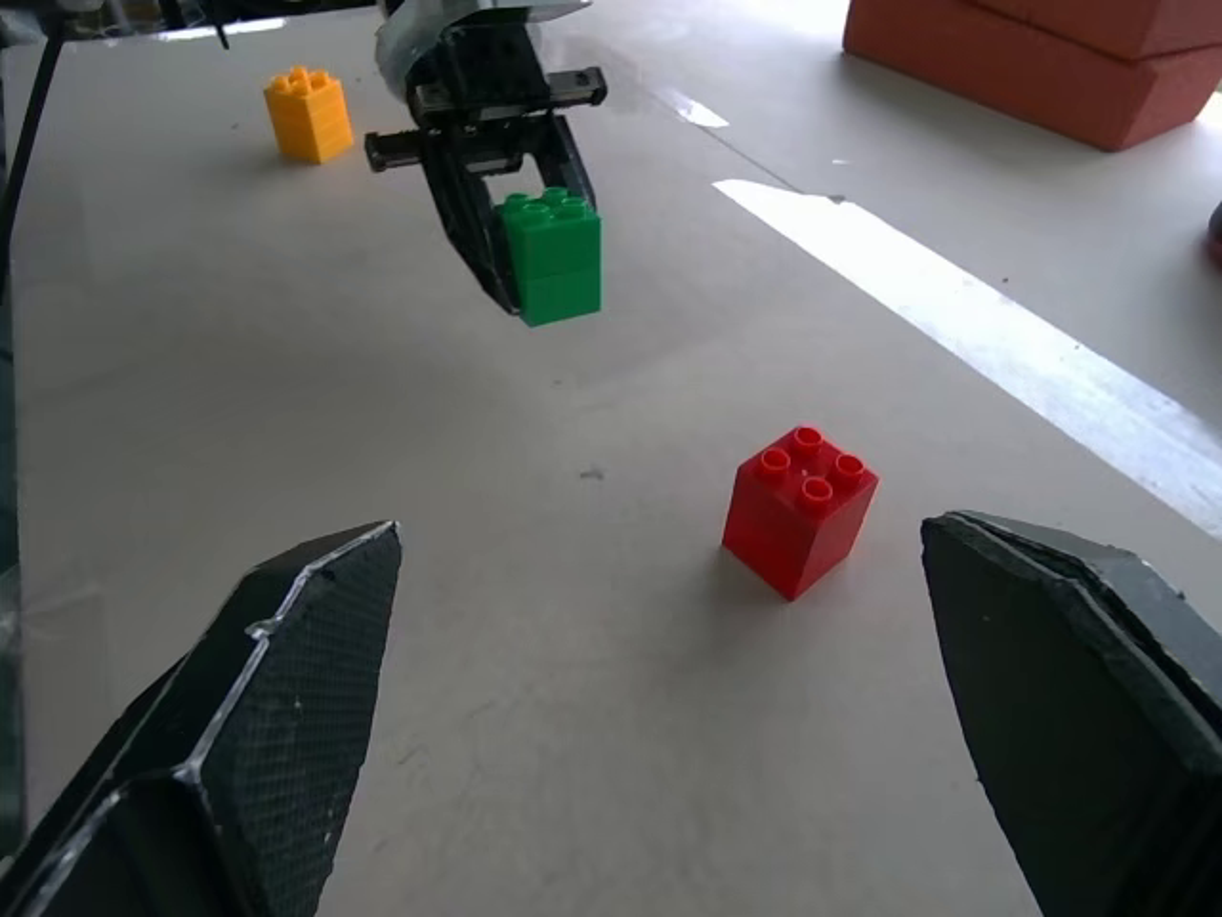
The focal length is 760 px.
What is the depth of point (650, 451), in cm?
27.1
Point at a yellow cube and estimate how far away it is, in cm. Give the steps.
Position in the image: (308, 111)
Endpoints: (295, 68), (323, 163)
Size in pixels = √((323 - 295)² + (163 - 68)²) = 99 px
Real size ≈ 5.3 cm
Distance = focal length · real size / size in pixels = 760 · 5.3 / 99 = 40.7 cm
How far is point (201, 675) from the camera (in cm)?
6.3
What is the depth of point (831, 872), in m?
0.17
